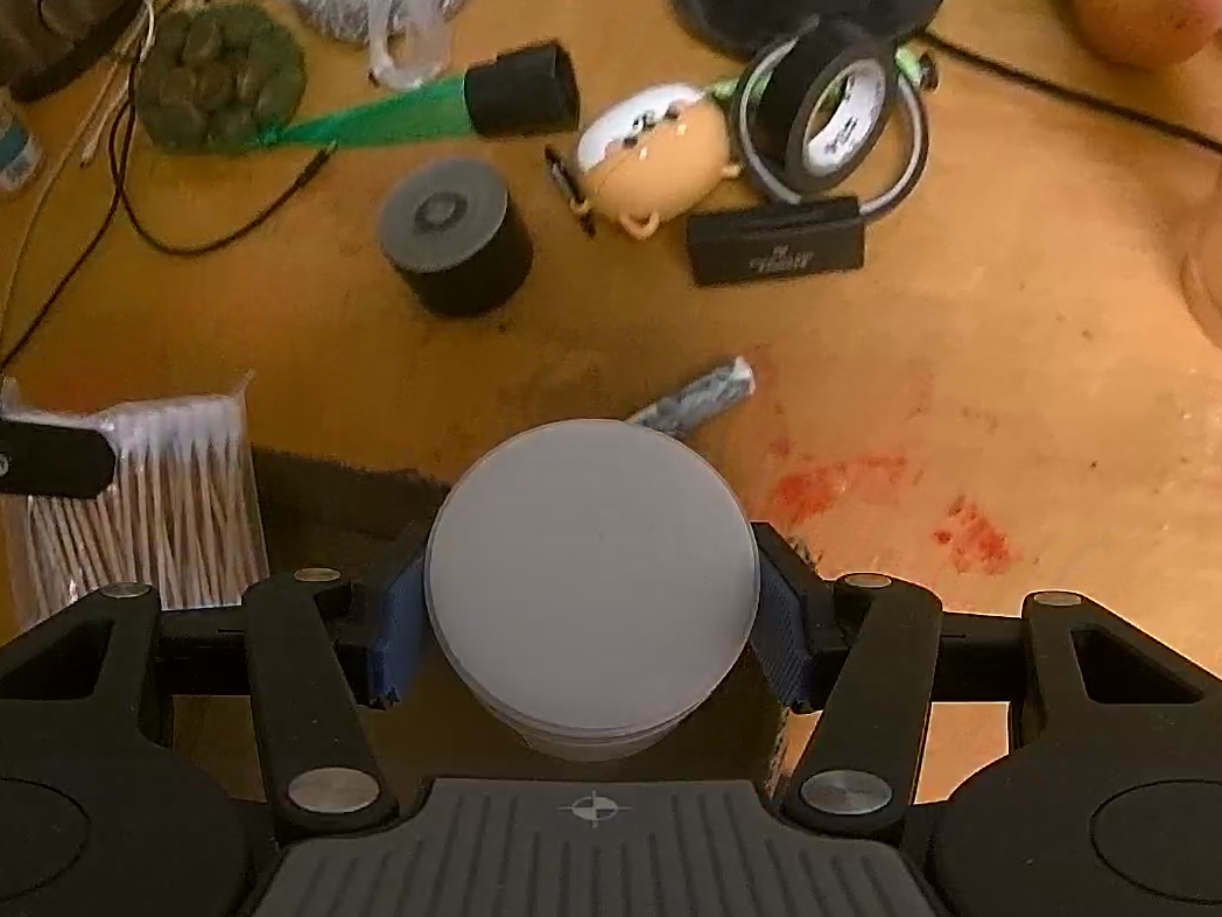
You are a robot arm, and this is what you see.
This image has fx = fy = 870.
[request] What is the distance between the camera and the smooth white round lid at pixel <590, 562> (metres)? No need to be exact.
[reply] ~0.11 m
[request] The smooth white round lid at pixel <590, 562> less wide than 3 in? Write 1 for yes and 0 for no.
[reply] 1
